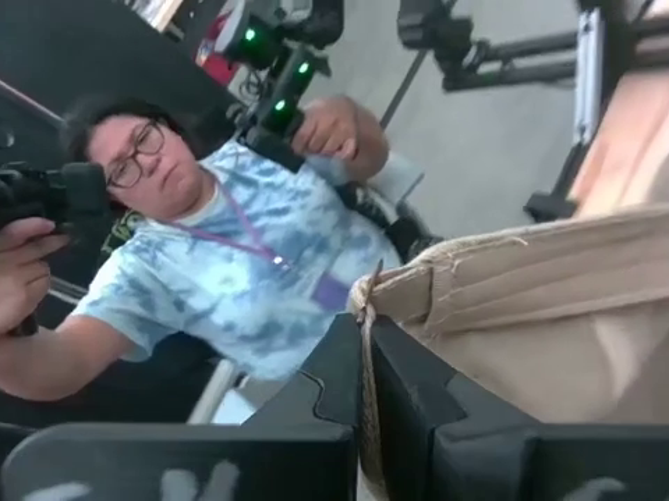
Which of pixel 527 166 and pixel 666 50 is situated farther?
pixel 527 166

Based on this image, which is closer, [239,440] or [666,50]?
[239,440]

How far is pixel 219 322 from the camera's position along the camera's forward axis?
80.9 cm

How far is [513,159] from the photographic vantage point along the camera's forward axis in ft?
5.61

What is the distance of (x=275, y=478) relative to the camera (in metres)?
0.04

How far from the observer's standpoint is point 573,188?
57.5 cm

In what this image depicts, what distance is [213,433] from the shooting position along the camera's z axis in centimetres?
3.5

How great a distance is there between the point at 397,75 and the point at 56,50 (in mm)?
1709

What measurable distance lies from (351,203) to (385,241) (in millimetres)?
100

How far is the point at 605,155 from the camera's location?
1.878ft

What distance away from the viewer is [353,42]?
311.8 centimetres

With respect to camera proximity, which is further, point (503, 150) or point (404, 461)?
point (503, 150)

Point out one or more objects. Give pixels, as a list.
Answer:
- blue tie-dye shirt (236,279)

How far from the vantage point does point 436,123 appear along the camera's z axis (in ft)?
6.94

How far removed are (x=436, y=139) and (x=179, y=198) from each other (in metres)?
1.53

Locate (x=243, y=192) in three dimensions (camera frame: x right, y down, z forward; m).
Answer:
(-0.167, -0.105, 0.822)

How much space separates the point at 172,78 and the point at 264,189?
1024 mm

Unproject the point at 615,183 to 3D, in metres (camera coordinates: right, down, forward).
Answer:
(0.334, -0.081, 0.549)
